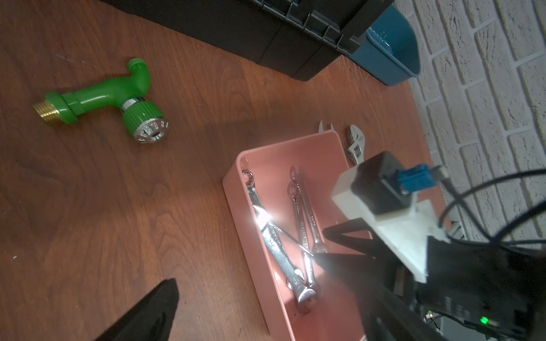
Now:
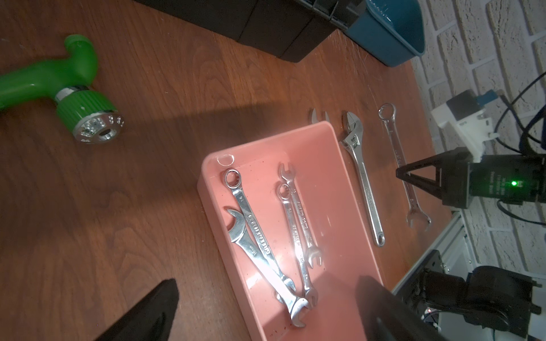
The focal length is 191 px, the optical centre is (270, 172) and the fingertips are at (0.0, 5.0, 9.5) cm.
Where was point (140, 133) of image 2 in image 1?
[178, 137]
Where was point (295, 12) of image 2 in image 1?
[307, 42]
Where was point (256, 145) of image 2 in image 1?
[273, 148]
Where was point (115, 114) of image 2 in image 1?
[165, 120]
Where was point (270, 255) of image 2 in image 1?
[282, 247]
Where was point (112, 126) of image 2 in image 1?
[162, 129]
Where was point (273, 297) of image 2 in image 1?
[285, 284]
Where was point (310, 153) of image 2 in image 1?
[318, 157]
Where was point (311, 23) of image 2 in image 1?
[320, 50]
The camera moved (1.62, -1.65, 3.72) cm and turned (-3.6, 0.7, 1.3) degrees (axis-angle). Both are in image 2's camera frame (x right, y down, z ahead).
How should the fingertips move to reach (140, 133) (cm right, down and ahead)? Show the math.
Same point in image 1: (178, 137)
Lens distortion: small
Corrected for the turn = (178, 137) rotated by (3.6, -0.7, -1.3) degrees = (173, 126)
Disparity in x = 173 − 140 = 33 px
Pixels from centre = 173 − 270 = -97 px
Depth = (focal length × move right − pixels from centre × move ahead) ÷ disparity = (191 × 1.62 − (-97) × 3.72) ÷ 33 = (309.42 − (-360.84)) ÷ 33 = 670.26 ÷ 33 = 20.3 cm
Right of the camera ≈ -13.7 cm
Down from the camera ≈ -3.9 cm
From the fingertips = (right, down, depth) − fingertips = (-13.7, -3.9, 20.3) − (0.0, 5.0, 9.5) = (-13.7, -8.9, 10.8) cm
Is that point where the fingertips would close? no
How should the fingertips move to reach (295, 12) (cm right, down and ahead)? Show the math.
Same point in image 1: (307, 42)
Lens distortion: small, but non-square pixels can throw off triangulation
Estimated depth ≈ 21.8 cm
Right of the camera ≈ 3.0 cm
Down from the camera ≈ -17.2 cm
From the fingertips = (right, down, depth) − fingertips = (3.0, -17.2, 21.8) − (0.0, 5.0, 9.5) = (3.0, -22.2, 12.3) cm
Is that point where the fingertips would close? no
